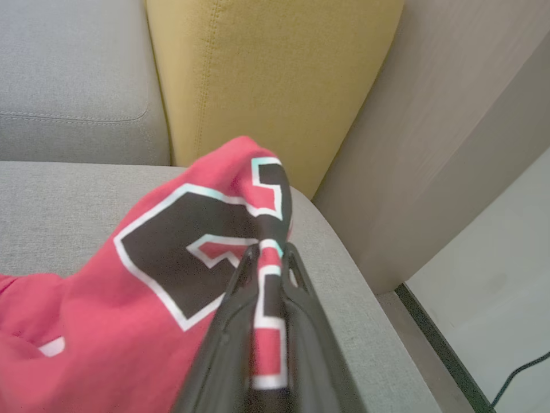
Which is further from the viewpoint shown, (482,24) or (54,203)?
(482,24)

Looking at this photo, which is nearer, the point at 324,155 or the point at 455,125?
the point at 455,125

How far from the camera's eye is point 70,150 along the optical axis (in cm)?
41.5

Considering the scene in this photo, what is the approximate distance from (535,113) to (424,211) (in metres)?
0.199

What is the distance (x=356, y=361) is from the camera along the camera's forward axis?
0.226 metres

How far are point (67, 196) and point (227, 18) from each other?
0.275 metres

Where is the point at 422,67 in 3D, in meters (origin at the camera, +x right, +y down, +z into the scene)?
(0.223, -0.209, 0.444)

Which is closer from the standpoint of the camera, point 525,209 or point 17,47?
point 17,47

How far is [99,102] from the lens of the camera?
0.454m

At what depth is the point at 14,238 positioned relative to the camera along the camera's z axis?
0.681ft

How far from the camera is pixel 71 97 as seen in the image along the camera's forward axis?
1.431 ft

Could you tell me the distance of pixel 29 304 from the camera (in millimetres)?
144

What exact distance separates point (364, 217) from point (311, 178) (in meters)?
0.129

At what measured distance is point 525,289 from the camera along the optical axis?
54.8 cm

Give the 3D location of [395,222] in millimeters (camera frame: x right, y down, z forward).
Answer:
(210, 29, 496)

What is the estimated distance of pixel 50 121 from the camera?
1.312 feet

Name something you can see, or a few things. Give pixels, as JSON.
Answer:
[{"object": "red garment", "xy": [88, 332]}]

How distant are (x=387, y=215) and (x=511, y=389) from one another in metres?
0.490
